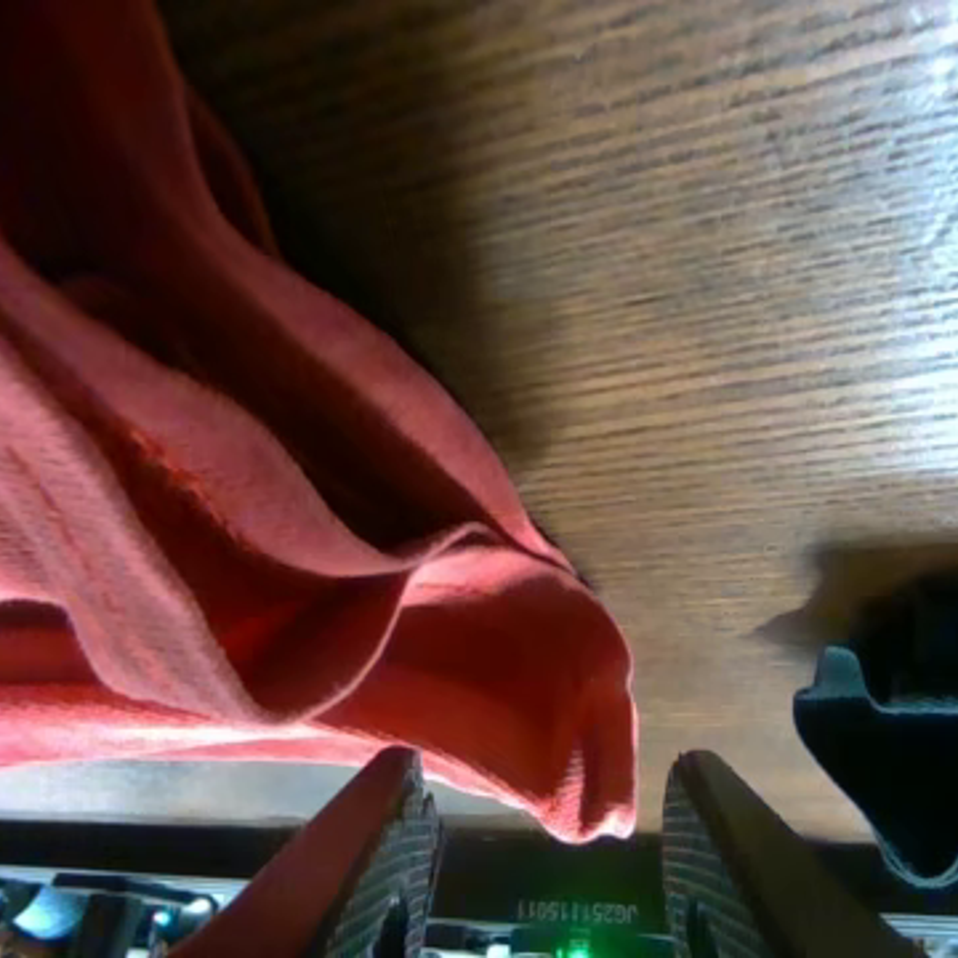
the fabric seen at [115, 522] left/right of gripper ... Left.
